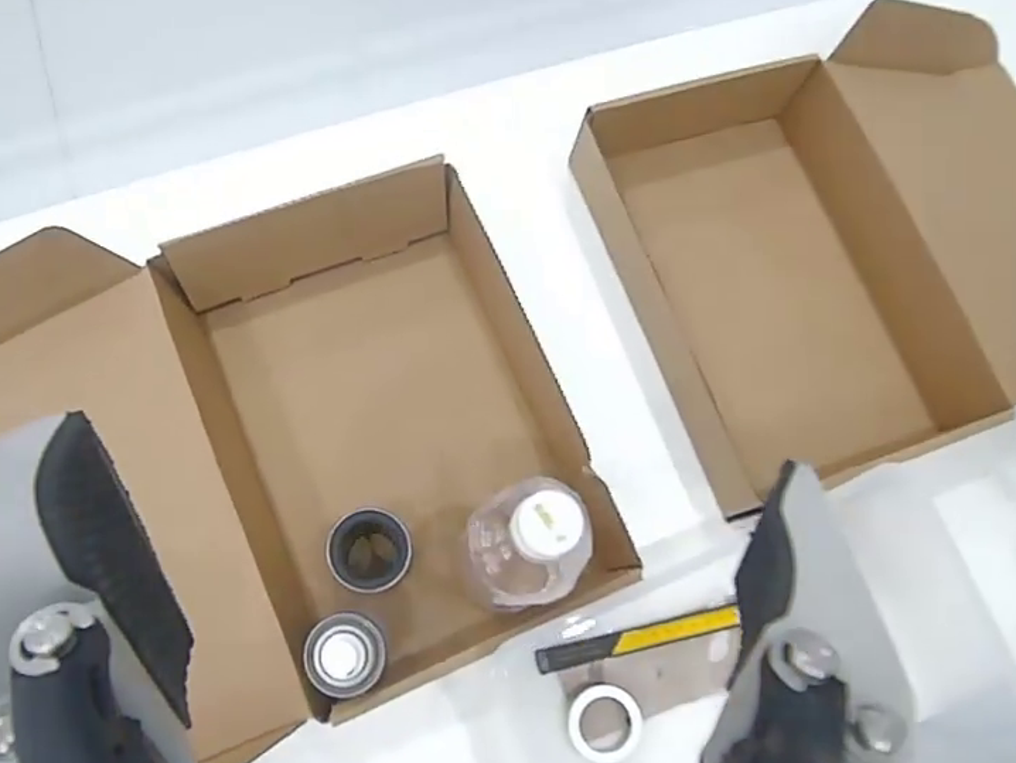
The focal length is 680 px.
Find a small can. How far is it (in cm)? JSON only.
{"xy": [344, 656], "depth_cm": 35.6}
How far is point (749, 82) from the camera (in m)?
0.53
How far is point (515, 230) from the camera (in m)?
0.54
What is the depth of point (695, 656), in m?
0.47
